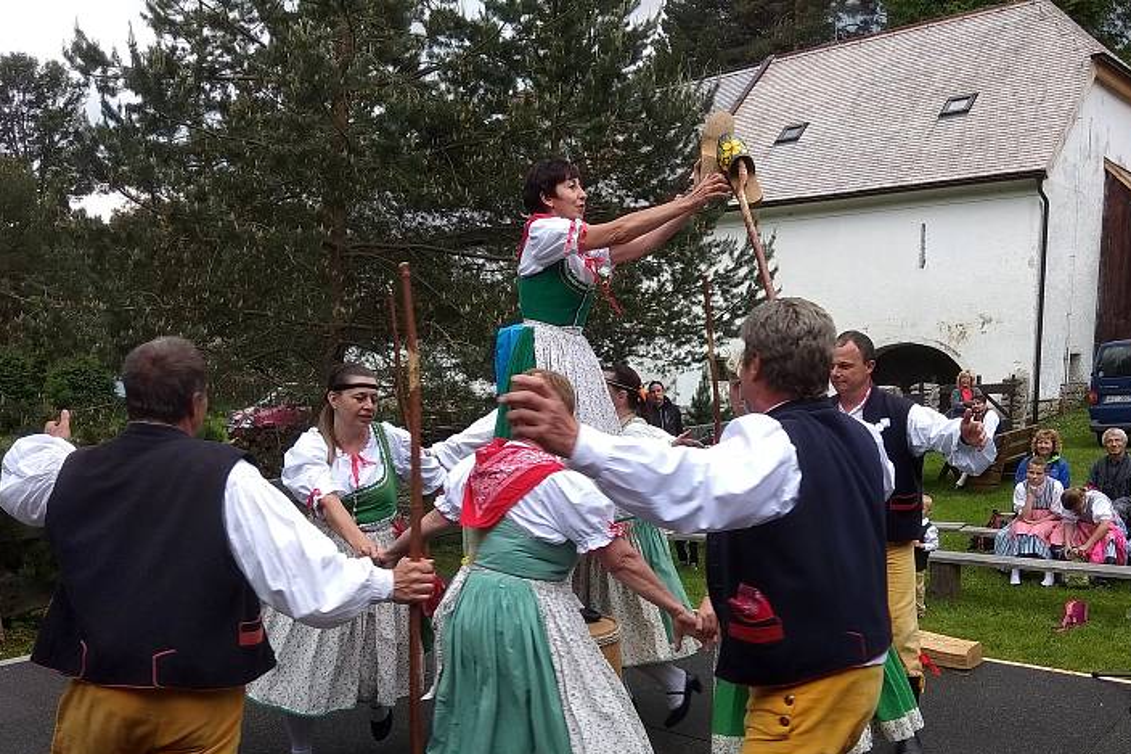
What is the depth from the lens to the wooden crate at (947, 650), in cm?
552.0
